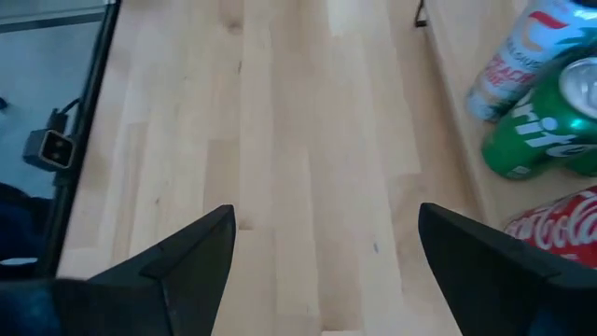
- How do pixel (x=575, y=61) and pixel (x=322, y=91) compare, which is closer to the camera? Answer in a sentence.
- That would be pixel (x=575, y=61).
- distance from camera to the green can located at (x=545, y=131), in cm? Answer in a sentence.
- I'd estimate 23.8 centimetres.
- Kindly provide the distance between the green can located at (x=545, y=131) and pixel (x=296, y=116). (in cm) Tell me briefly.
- Approximately 28.0 centimetres.
